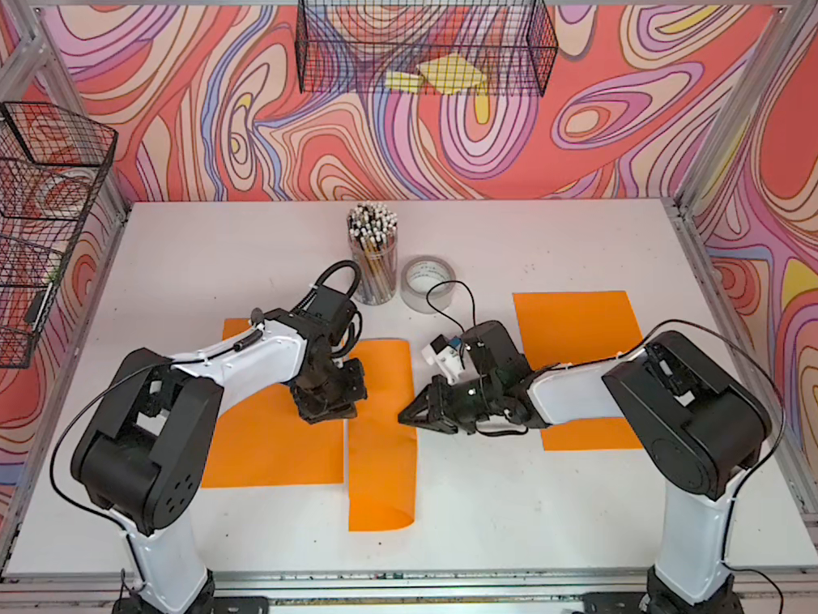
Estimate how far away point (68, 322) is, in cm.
107.6
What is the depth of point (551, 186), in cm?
125.3
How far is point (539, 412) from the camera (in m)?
0.73
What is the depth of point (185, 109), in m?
1.10
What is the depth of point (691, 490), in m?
0.53
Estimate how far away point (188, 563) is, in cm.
62.3
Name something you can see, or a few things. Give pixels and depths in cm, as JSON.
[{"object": "yellow sticky notes", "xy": [450, 71], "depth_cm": 93.3}]
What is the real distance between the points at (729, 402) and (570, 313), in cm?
52.9
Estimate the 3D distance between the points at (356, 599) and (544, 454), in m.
0.35
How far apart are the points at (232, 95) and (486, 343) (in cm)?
64.6
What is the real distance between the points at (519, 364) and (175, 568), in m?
0.48
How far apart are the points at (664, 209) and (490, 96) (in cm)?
45.5
